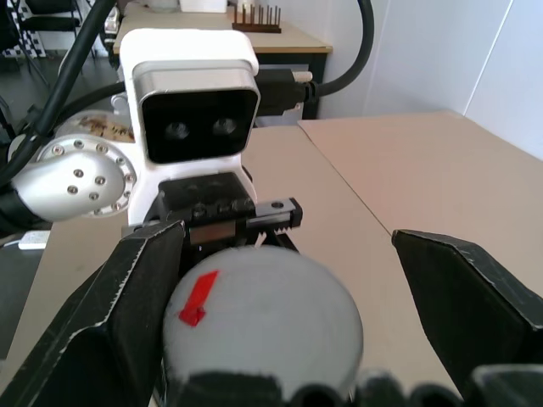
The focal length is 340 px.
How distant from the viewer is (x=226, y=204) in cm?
13.3

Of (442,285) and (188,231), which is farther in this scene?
(188,231)

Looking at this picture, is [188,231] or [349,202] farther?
[349,202]

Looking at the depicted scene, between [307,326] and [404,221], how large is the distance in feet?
1.31

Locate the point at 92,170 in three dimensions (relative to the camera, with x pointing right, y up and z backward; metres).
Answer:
(-0.104, 0.020, -0.197)

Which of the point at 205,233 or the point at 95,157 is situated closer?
the point at 205,233

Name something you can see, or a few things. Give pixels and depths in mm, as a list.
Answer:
- lid (259, 308): 79 mm

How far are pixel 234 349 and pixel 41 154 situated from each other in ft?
0.60

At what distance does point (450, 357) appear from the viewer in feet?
0.24

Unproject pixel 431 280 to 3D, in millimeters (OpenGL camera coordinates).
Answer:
(40, -19, -82)

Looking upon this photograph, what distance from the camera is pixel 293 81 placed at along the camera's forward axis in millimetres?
143

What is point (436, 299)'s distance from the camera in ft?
0.26

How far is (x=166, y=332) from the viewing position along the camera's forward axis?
0.242 feet

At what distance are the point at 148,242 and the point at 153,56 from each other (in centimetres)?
6.9

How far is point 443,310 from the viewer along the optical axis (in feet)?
0.25

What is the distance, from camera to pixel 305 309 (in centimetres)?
8.1

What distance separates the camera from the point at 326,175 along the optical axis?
1.723 feet
